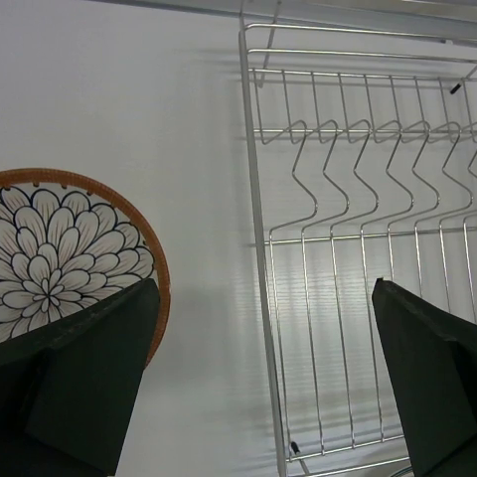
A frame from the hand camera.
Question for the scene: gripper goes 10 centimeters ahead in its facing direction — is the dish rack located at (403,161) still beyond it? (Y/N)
Y.
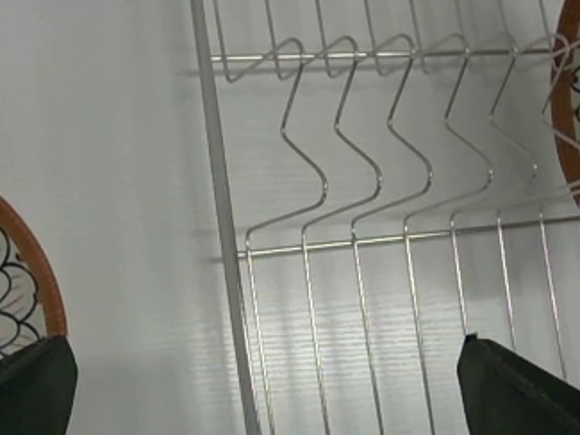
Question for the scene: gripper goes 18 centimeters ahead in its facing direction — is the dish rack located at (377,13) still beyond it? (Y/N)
Y.
